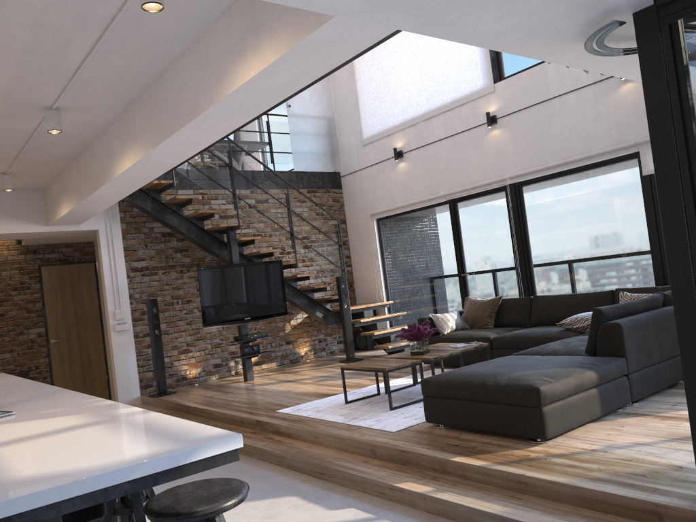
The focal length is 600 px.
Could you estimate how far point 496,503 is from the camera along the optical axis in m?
2.99

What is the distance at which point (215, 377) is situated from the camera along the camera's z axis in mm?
8345

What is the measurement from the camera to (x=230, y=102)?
3550 mm

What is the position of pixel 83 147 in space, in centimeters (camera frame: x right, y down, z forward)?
(-249, -115, 568)

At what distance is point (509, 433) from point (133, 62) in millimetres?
3336

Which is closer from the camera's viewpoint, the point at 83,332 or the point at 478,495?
the point at 478,495

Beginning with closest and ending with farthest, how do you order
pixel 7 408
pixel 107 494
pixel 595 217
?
pixel 107 494
pixel 7 408
pixel 595 217

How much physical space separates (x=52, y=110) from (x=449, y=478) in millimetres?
3795

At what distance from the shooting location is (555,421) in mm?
3551

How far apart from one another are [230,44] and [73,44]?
982 mm

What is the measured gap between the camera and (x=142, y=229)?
312 inches

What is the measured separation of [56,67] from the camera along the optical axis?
3.81 metres

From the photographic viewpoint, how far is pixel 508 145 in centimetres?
735

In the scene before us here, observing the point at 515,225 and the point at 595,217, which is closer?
the point at 595,217

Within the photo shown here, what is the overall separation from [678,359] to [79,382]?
7.85 metres

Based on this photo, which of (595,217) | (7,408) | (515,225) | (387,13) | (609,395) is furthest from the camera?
(515,225)

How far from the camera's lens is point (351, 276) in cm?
995

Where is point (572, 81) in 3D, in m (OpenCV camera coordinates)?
(2.46, -2.07, 6.61)

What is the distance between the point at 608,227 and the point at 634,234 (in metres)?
0.29

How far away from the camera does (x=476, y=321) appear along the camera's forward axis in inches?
277

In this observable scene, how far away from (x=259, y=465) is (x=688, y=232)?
11.0 ft

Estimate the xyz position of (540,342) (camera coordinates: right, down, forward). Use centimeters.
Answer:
(184, 70, 578)

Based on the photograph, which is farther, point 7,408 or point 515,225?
point 515,225
